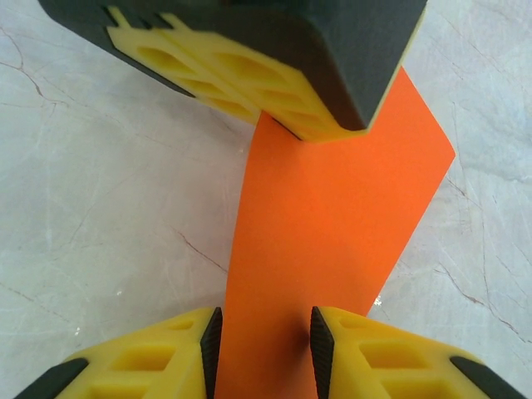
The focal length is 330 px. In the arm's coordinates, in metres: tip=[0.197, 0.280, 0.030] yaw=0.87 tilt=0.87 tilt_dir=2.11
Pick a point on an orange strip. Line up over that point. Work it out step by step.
Orange strip: at (332, 224)
Where the gripper would land: (258, 323)
Error right in the image ≈ 0.031 m
Error up in the image ≈ 0.035 m
Image right, in the arm's axes = (cos(yaw), sin(yaw)) = (cos(0.87), sin(0.87)) = (0.645, 0.764)
Image up, in the arm's axes = (-sin(yaw), cos(yaw)) = (-0.764, 0.645)
Move = error right * image right + error up * image up = 0.031 * (0.645, 0.764) + 0.035 * (-0.764, 0.645) = (-0.007, 0.046) m
New position = tip + move = (0.197, 0.280) + (-0.007, 0.046) = (0.190, 0.326) m
Distance to move = sqrt((-0.007)^2 + 0.046^2) = 0.047 m
Lined up already (within 0.02 m)? 0.047 >= 0.02, so no
